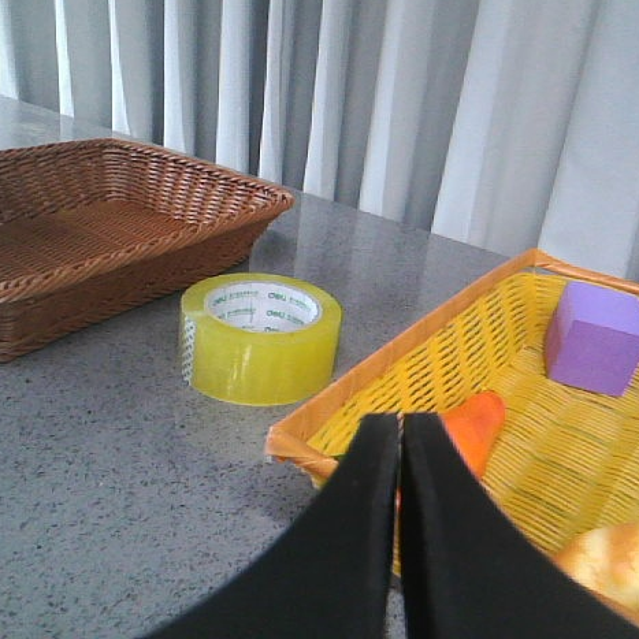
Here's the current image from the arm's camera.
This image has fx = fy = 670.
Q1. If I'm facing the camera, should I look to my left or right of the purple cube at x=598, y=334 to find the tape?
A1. Right

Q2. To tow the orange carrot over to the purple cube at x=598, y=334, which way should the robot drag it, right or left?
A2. Right

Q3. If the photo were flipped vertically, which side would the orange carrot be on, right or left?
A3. Right

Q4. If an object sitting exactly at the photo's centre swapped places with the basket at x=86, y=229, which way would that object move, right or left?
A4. Left

